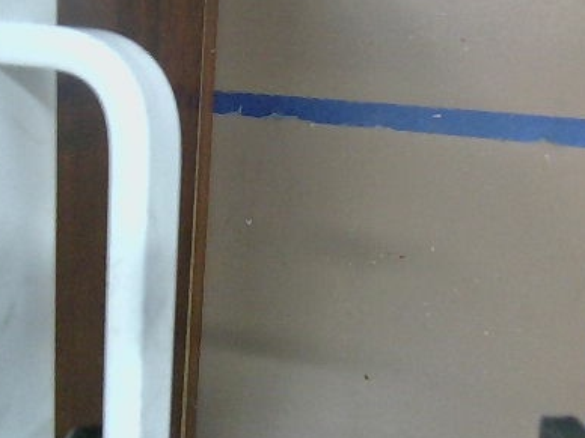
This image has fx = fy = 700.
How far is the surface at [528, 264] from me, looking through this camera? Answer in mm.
257 mm.
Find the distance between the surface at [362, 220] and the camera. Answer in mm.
273 mm.
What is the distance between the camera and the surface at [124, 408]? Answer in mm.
129 mm.
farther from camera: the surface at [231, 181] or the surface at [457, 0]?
The surface at [231, 181].
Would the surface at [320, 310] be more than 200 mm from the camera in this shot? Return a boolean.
True
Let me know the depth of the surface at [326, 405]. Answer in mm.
293 mm.
